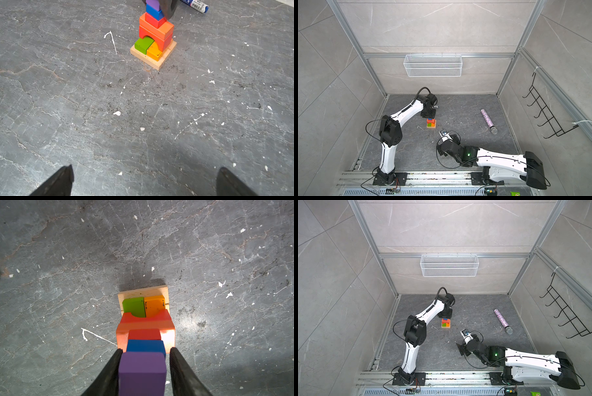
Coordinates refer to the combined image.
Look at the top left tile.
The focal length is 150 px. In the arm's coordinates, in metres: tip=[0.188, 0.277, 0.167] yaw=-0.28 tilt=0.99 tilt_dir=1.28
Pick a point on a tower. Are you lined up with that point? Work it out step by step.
Tower: pixel (156, 29)
Going straight down, the gripper lands at: (140, 177)
Offset right in the picture ≈ 0.027 m
Offset up in the picture ≈ 0.216 m
Picture right, in the arm's axes = (cos(yaw), sin(yaw)) = (cos(-0.28), sin(-0.28)) = (0.961, -0.276)
Picture up, in the arm's axes = (-sin(yaw), cos(yaw)) = (0.276, 0.961)
Move = offset right × picture right + offset up × picture up = 0.027 × (0.961, -0.276) + 0.216 × (0.276, 0.961) = (0.086, 0.200) m
New position = tip + move = (0.188, 0.277) + (0.086, 0.200) = (0.274, 0.477) m
Distance to move = √(0.086² + 0.200²) = 0.218 m
Lined up (within 0.02 m)? 0.218 ≥ 0.02, so no
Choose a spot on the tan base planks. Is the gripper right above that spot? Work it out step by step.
Tan base planks: pixel (152, 61)
Going straight down, the gripper lands at: (140, 177)
Offset right in the picture ≈ 0.023 m
Offset up in the picture ≈ 0.192 m
Picture right, in the arm's axes = (cos(yaw), sin(yaw)) = (cos(-0.28), sin(-0.28)) = (0.961, -0.276)
Picture up, in the arm's axes = (-sin(yaw), cos(yaw)) = (0.276, 0.961)
Move = offset right × picture right + offset up × picture up = 0.023 × (0.961, -0.276) + 0.192 × (0.276, 0.961) = (0.075, 0.178) m
New position = tip + move = (0.188, 0.277) + (0.075, 0.178) = (0.263, 0.455) m
Distance to move = √(0.075² + 0.178²) = 0.193 m
Lined up (within 0.02 m)? 0.193 ≥ 0.02, so no
